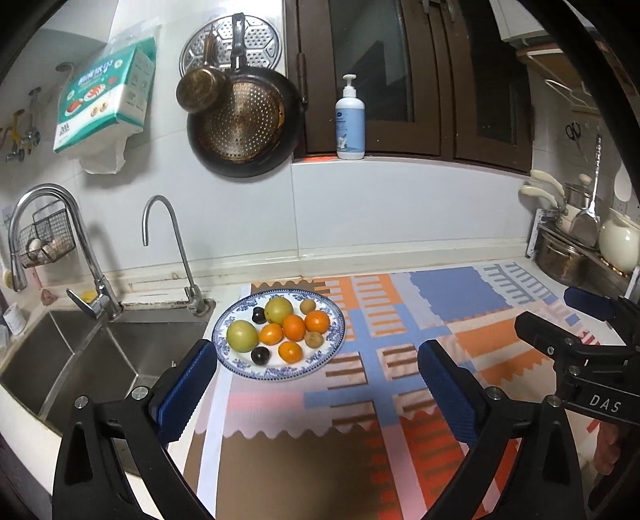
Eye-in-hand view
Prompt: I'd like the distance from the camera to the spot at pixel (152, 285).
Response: 527 mm

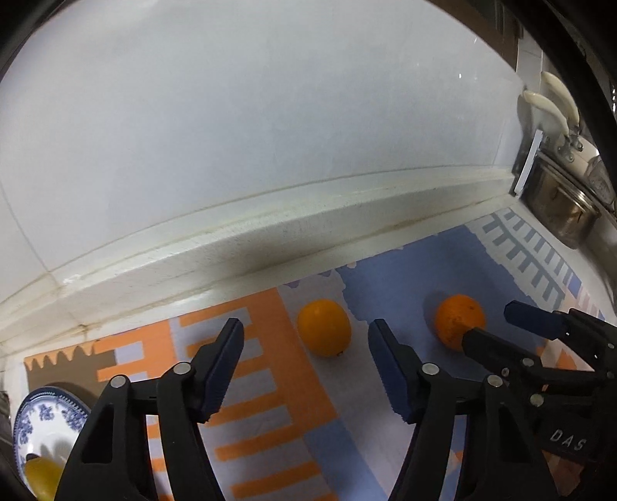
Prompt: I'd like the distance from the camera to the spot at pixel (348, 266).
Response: 197 mm

